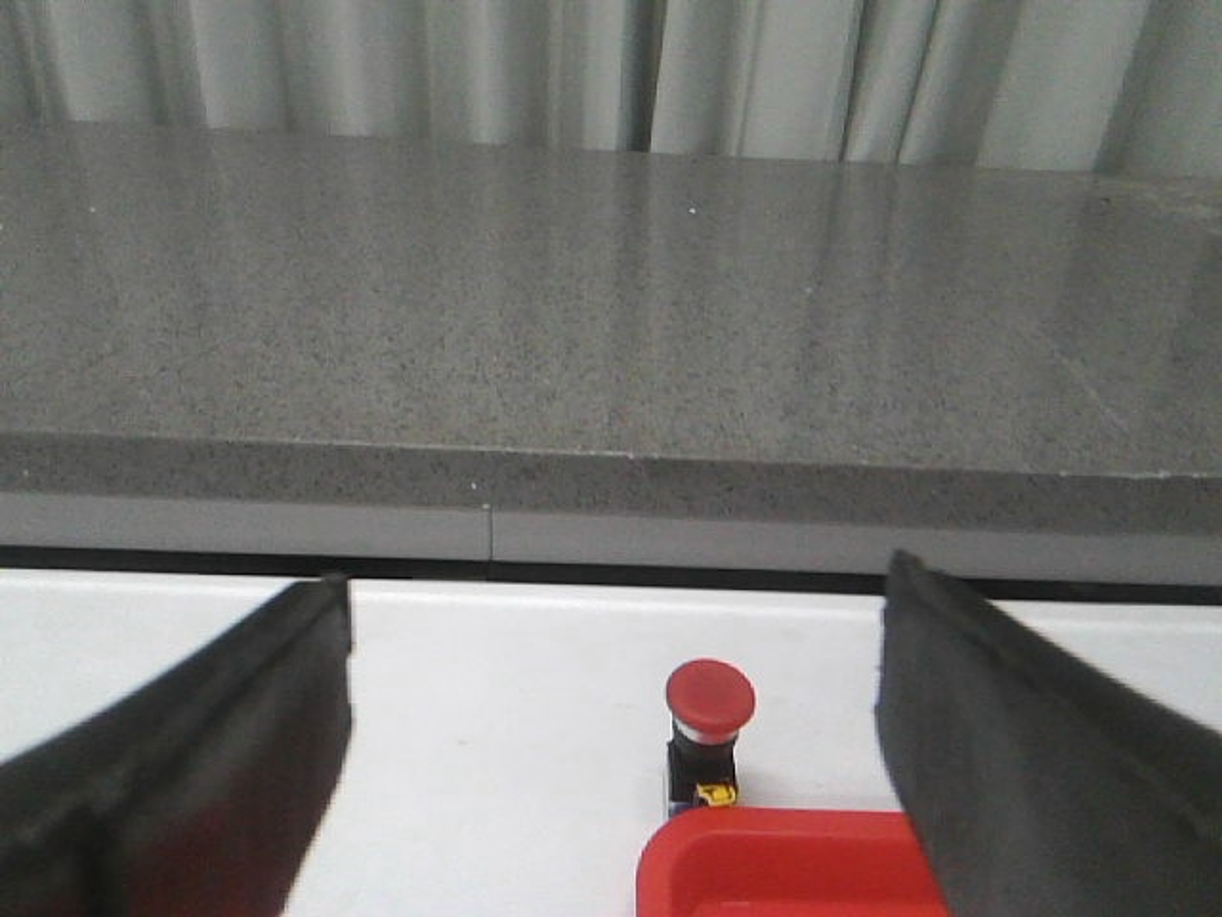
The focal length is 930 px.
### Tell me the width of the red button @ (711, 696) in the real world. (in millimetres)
37 mm

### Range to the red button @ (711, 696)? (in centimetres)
39.8 cm

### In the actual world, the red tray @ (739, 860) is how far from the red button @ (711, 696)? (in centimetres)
6.7 cm

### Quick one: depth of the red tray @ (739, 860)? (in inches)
15.5 in

